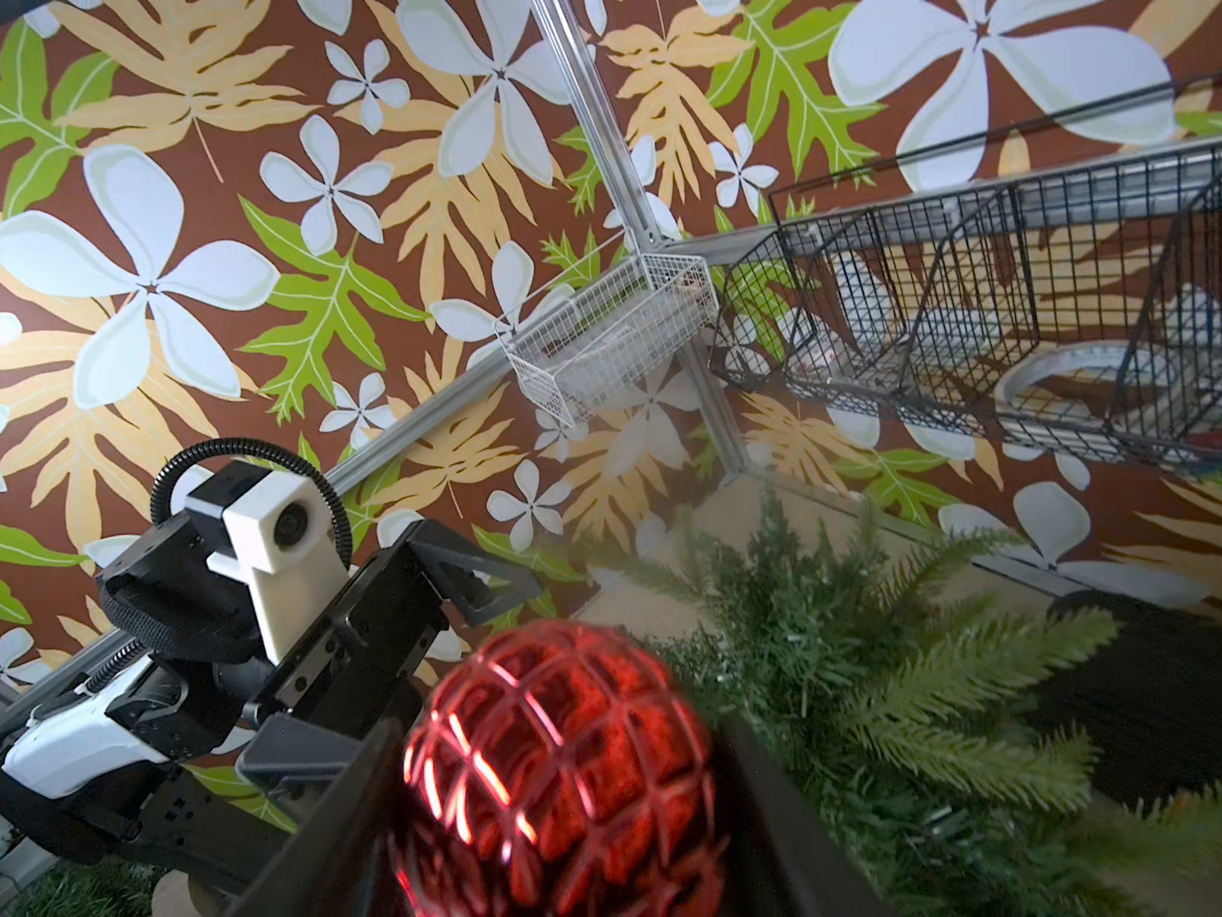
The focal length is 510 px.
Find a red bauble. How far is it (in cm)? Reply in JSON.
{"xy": [557, 807], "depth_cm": 6.6}
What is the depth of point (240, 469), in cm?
22.2
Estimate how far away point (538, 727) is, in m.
0.071
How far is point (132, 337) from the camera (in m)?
0.590
